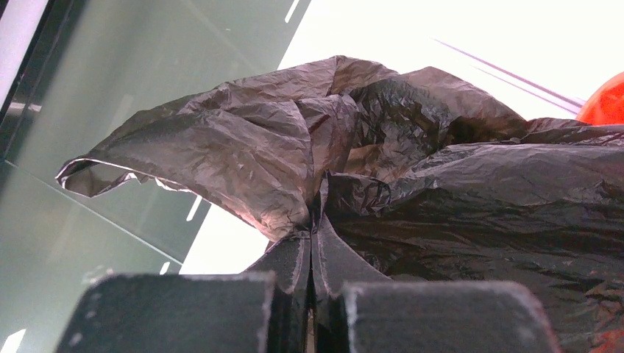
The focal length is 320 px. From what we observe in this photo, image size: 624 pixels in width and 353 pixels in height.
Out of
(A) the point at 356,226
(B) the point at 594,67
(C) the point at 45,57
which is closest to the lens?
(A) the point at 356,226

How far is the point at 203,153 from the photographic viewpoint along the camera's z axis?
0.141 m

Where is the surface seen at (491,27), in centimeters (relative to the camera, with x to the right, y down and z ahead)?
(42.6, -35.9, 75.5)

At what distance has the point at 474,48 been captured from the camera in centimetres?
79.2

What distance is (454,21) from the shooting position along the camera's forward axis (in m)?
0.787

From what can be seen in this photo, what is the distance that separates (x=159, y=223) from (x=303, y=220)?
4.276ft

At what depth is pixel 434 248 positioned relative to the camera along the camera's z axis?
0.574 feet

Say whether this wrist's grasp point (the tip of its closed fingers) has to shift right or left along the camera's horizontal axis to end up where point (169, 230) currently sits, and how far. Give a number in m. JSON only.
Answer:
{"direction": "left", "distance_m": 0.576}

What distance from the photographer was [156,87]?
116.3cm

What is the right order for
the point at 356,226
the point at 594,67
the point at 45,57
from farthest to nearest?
the point at 45,57, the point at 594,67, the point at 356,226

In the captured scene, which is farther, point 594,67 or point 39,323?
point 39,323

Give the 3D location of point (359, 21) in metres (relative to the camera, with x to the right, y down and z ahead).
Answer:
(0.120, -0.417, 0.848)

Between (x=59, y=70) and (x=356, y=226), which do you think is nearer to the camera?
(x=356, y=226)

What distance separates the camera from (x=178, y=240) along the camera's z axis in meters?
1.261

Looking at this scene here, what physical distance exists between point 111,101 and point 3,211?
24.33 inches

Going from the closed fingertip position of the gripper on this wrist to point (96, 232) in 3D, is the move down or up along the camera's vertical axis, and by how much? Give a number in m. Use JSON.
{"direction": "down", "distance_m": 0.201}

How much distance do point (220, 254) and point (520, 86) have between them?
91.1 cm

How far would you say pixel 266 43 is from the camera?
1.083 metres

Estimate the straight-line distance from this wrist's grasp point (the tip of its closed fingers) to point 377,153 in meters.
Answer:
0.080

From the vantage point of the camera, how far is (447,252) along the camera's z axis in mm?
176

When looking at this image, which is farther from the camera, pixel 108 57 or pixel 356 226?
pixel 108 57

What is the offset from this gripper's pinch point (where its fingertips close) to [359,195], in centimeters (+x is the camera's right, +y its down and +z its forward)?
(2.5, -0.7, 2.0)

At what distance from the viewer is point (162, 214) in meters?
1.251

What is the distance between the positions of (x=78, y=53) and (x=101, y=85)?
145 mm

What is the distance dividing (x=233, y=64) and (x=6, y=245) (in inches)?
45.46

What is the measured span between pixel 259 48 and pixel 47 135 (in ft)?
2.943

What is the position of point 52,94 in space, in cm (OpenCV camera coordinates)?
(-99.8, -31.3, 119.4)
